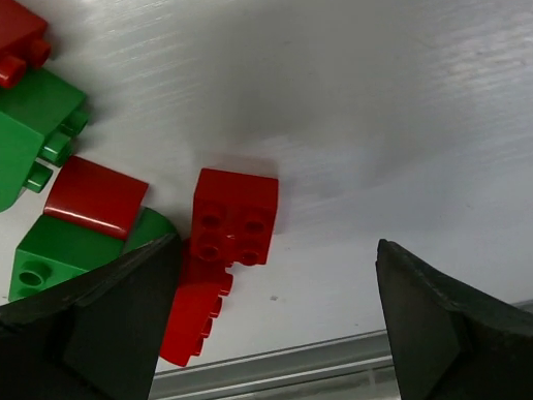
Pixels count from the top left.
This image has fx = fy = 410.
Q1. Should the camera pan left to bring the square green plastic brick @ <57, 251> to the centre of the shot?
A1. yes

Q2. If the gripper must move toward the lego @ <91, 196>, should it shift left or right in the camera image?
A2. left

